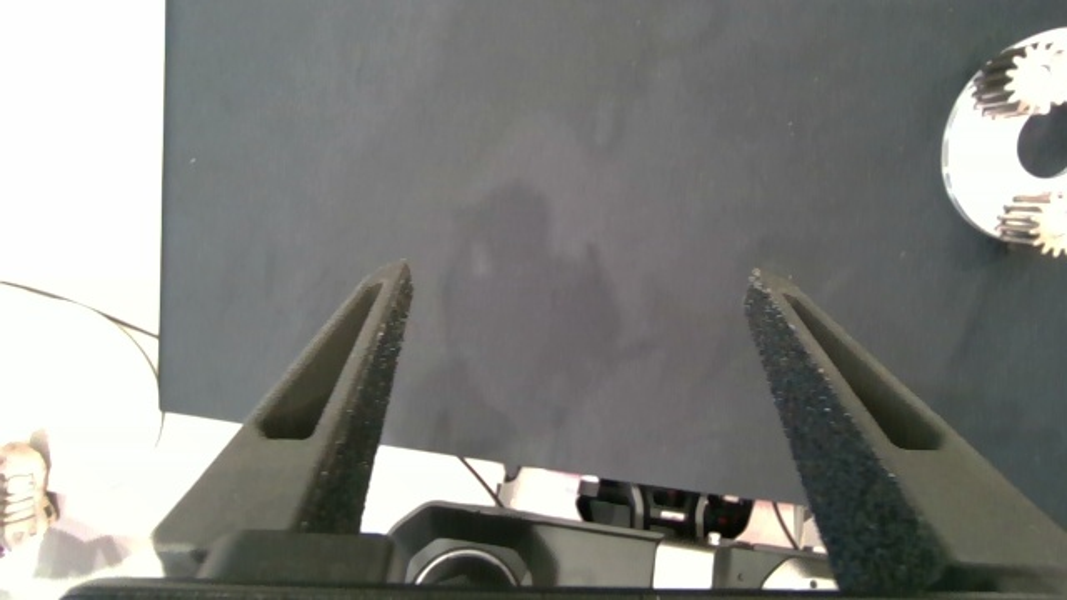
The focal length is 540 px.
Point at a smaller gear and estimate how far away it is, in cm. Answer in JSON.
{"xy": [1031, 225], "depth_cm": 36.7}
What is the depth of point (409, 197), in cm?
36.9
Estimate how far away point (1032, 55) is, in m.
0.331
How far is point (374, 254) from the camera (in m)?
0.376
